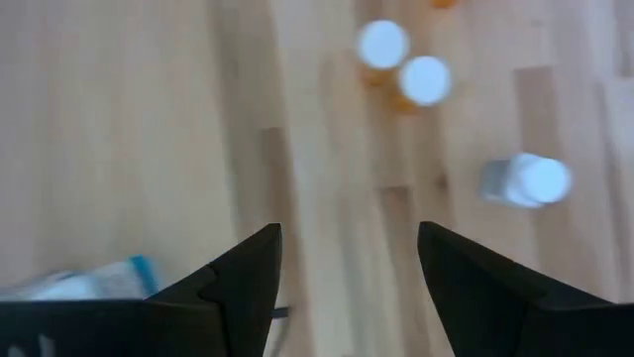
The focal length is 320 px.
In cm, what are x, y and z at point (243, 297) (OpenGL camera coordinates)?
(-1.6, -2.4, -6.8)

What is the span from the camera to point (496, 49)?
0.36 metres

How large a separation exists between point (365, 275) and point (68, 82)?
1.355 feet

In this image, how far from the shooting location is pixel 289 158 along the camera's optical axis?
1.208 feet

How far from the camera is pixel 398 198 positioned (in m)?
0.36

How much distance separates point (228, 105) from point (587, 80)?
0.41 metres

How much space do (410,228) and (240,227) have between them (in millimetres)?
195

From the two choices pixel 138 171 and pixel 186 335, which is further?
pixel 138 171

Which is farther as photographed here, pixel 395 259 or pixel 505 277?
pixel 395 259

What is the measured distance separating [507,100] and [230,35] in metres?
0.33

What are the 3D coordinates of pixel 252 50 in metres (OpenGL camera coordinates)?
(-0.079, 0.153, -0.370)

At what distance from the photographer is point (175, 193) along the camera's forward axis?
1.216 ft

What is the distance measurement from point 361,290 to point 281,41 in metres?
0.30

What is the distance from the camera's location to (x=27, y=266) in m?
0.37

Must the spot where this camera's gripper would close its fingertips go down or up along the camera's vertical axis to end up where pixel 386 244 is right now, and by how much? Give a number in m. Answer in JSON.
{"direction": "down", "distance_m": 0.051}

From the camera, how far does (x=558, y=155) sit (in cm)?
36.1

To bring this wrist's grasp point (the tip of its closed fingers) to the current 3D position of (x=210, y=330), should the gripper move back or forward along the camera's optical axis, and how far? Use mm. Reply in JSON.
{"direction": "back", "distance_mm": 56}

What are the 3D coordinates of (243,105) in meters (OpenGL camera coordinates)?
(-0.089, 0.089, -0.370)

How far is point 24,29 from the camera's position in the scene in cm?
37.6

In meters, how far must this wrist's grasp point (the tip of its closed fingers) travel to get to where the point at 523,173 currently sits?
0.25

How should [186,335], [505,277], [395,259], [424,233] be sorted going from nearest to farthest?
[186,335], [505,277], [424,233], [395,259]

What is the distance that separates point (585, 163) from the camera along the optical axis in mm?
360

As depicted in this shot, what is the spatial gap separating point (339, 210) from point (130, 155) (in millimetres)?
252

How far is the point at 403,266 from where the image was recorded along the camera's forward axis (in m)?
0.36

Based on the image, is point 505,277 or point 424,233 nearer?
point 505,277

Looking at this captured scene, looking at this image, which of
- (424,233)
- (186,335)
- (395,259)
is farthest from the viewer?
(395,259)

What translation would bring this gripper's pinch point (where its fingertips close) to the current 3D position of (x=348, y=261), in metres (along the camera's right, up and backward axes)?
(0.022, -0.070, -0.256)
